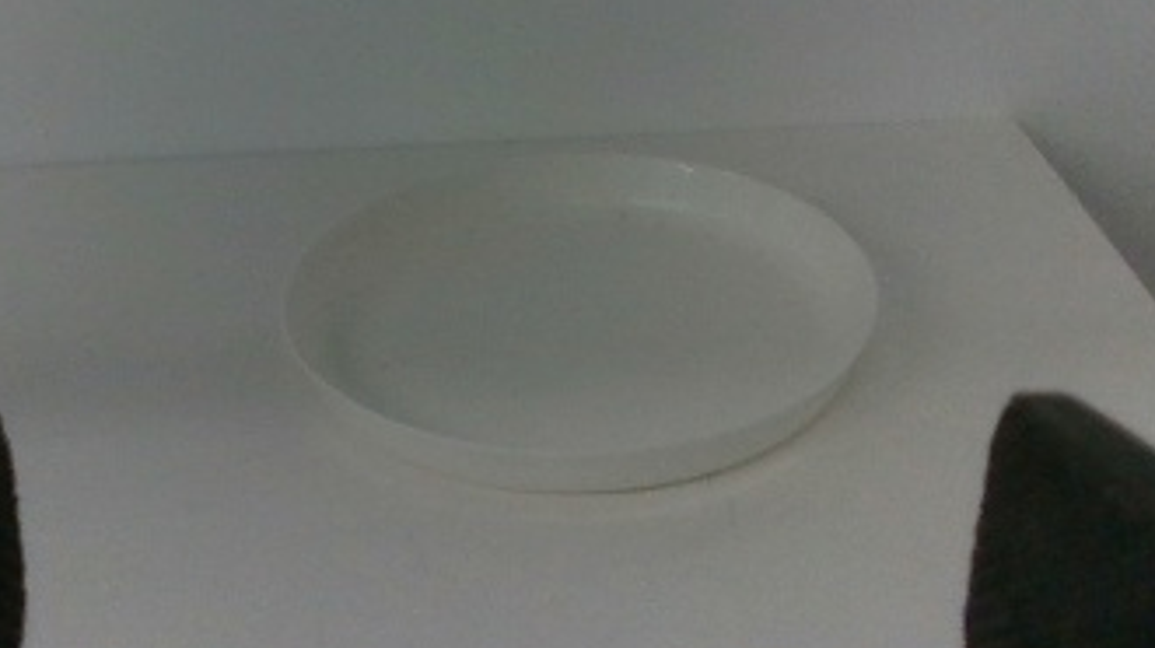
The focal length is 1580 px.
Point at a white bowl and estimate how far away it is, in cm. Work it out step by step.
Position in the image: (579, 313)
Endpoints: (288, 322), (876, 322)
Size in pixels = 876 − 288 = 588 px
Physical size ≈ 18.1 cm
Distance from the camera = focal length × physical size / size in pixels = 1580 × 18.1 / 588 = 48.6 cm
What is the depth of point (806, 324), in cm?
49.8
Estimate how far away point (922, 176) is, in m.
0.600
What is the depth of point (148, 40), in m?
0.646
